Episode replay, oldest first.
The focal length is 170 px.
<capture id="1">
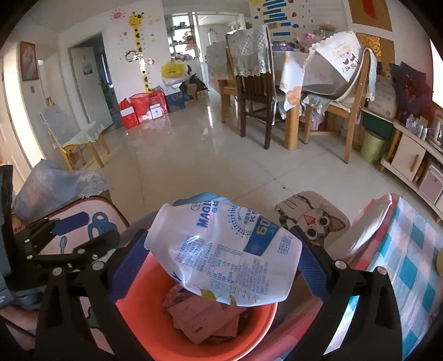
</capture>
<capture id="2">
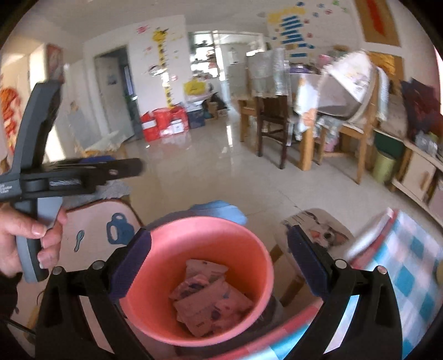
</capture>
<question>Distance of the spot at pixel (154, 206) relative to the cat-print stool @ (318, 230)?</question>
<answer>Estimated: 41.8 in.</answer>
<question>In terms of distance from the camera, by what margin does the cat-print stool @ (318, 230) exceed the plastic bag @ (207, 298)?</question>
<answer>The gap is 7.8 in.</answer>
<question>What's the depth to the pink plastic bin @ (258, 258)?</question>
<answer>Maybe 8.9 in.</answer>
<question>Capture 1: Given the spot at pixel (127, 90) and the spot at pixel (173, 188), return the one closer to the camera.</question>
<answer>the spot at pixel (173, 188)</answer>
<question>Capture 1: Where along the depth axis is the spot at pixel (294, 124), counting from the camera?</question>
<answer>It's 44.8 in away.</answer>
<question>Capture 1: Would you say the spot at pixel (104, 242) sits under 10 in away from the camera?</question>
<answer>Yep</answer>
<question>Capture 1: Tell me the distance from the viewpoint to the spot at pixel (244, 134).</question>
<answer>Estimated at 59.8 in.</answer>
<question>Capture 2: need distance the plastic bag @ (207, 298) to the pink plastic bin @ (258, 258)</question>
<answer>I get 6.6 in.</answer>
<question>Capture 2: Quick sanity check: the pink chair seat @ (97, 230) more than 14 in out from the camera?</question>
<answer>Yep</answer>
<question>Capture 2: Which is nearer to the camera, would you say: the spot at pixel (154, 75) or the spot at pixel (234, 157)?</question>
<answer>It looks like the spot at pixel (234, 157) is nearer.</answer>
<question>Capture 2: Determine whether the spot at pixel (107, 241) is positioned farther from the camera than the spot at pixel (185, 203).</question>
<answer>Nope</answer>
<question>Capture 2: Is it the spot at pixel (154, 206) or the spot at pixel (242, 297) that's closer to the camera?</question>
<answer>I'd say the spot at pixel (242, 297).</answer>
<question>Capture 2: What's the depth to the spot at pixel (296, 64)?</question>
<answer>Somewhere near 42.7 in.</answer>
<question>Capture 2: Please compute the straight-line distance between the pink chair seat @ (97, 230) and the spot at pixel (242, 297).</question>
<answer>Looks like 19.9 in.</answer>
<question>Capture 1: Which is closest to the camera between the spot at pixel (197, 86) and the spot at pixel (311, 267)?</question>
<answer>The spot at pixel (311, 267) is the nearer one.</answer>
